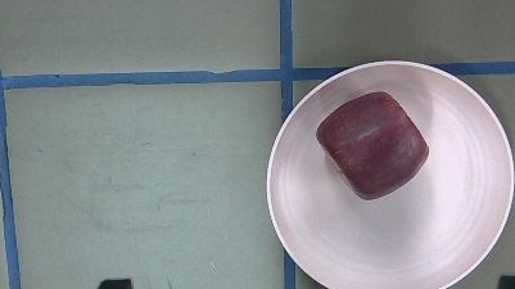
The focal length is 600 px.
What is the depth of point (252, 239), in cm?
51.1
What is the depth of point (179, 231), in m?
0.510
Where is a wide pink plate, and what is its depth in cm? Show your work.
Pixel: (397, 247)
Edges: (267, 182), (513, 182)
Span in the image = 513 - 267 = 246 px
Real span ≈ 19.4 cm
Depth = focal length · real span / span in the image = 600 · 19.4 / 246 = 47.3 cm
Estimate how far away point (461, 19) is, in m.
0.482
